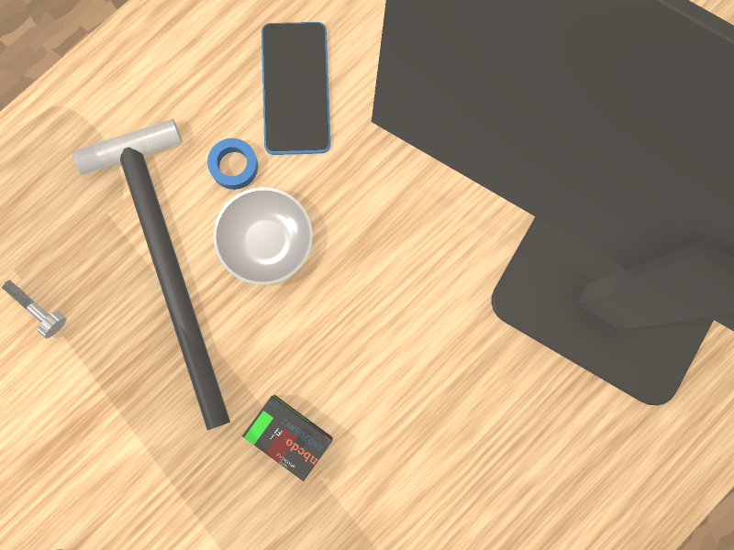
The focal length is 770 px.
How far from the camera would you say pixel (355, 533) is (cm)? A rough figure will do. 79 centimetres.
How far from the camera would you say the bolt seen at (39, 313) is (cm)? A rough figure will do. 79 centimetres.
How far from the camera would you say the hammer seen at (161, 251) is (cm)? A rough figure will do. 79 centimetres.
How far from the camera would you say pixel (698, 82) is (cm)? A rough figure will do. 39 centimetres.
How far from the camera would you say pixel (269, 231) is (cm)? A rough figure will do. 82 centimetres.
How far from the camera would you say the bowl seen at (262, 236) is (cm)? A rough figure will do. 82 centimetres.
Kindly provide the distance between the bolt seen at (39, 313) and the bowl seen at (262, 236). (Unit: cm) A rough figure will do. 24 centimetres.
